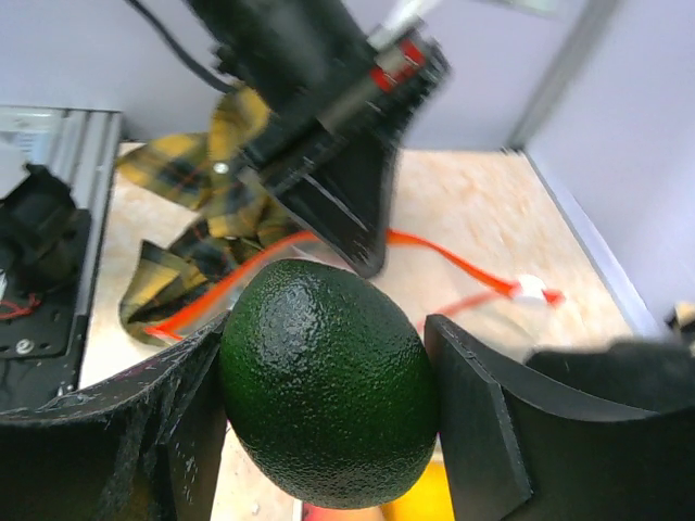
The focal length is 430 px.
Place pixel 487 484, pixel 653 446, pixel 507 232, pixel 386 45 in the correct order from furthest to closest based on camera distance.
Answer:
1. pixel 507 232
2. pixel 386 45
3. pixel 487 484
4. pixel 653 446

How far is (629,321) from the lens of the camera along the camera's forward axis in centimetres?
61.5

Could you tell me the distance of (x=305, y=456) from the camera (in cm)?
10.0

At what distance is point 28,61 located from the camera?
58.0 centimetres

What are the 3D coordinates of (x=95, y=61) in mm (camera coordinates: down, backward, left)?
(-287, -595, 357)

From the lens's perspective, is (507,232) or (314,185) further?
(507,232)

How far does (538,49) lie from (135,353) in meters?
0.754

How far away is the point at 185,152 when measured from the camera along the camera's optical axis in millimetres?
630

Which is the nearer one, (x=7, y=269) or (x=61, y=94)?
(x=7, y=269)

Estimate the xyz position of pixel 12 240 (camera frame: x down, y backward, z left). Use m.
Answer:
(-0.021, -0.371, 0.295)

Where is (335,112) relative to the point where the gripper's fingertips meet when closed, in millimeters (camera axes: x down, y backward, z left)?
(-84, -28, 1)

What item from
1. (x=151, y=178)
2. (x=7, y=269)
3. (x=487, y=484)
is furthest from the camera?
(x=151, y=178)

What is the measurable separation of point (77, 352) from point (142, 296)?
0.086 metres

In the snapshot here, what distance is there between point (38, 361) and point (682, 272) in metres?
0.785

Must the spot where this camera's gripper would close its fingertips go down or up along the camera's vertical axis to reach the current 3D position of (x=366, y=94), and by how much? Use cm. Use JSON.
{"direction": "up", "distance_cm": 8.8}

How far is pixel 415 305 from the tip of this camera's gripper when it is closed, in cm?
42.2

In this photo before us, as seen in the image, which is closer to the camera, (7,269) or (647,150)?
(7,269)

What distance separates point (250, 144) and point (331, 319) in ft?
0.383

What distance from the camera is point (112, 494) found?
63 millimetres

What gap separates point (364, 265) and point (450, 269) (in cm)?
38.6

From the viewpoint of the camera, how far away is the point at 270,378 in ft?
0.330

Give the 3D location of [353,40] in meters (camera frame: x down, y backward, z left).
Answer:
(-0.096, -0.182, -0.003)

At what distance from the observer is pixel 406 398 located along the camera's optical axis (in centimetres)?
10.7

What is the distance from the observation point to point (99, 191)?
1.867 ft

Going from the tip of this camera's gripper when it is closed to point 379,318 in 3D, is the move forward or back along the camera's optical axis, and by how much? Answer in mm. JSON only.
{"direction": "back", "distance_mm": 36}

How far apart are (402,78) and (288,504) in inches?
15.18

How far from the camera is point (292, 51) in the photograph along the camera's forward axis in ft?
0.579
